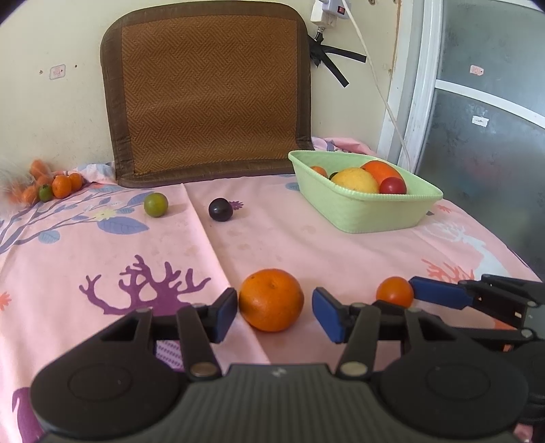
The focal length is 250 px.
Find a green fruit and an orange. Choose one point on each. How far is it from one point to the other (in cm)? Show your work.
Green fruit: at (156, 203), depth ≈ 24.4 cm
Orange: at (271, 299), depth ≈ 13.9 cm
Offset across the image ≈ 14.3 cm
Depth offset = 24.4 − 13.9 = 10.5 cm
Distance = √(offset across the image² + depth offset²) = √(14.3² + 10.5²) = 17.7 cm
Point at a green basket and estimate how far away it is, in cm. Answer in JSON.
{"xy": [353, 211], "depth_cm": 24.0}
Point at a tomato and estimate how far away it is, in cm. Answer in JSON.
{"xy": [396, 291], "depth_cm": 16.2}
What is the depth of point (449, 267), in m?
0.226
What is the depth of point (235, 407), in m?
0.044
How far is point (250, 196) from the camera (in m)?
0.319
